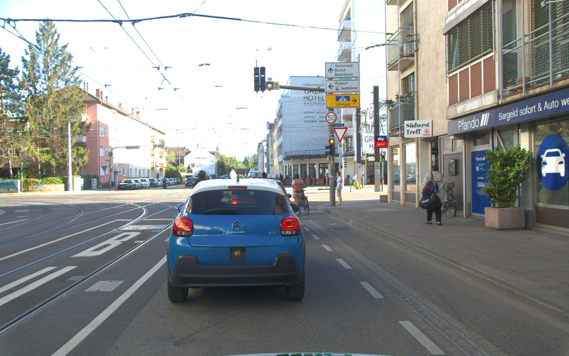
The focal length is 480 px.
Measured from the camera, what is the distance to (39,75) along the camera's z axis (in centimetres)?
6022

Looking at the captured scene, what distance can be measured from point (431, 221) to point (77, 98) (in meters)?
54.6

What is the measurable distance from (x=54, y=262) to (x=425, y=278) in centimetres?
647

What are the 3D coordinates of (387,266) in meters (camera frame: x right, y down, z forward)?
(1.70, 1.51, 8.31)

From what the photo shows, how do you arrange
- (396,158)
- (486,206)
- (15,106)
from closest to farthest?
(486,206)
(396,158)
(15,106)

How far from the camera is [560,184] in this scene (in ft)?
34.7

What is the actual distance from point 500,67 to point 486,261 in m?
5.79

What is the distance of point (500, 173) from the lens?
11506 millimetres

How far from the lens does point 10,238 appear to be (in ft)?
40.6

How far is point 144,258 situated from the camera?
29.9 ft

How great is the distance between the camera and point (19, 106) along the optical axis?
2200 inches

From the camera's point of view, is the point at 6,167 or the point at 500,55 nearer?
the point at 500,55

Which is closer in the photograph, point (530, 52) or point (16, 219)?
point (530, 52)

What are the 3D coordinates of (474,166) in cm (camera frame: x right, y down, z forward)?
(566, -24, 1461)

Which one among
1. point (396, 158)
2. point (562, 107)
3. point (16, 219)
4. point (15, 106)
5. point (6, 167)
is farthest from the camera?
point (6, 167)

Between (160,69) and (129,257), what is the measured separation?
34.9ft

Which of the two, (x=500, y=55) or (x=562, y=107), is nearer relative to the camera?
(x=562, y=107)

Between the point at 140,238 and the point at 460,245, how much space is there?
295 inches

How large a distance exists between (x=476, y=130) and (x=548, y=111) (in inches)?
148

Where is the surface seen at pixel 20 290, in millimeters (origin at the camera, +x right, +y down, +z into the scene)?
(-3717, 1519, 6606)

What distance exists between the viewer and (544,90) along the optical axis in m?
10.0

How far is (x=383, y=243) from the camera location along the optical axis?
1095 cm

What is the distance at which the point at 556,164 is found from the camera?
1072 cm
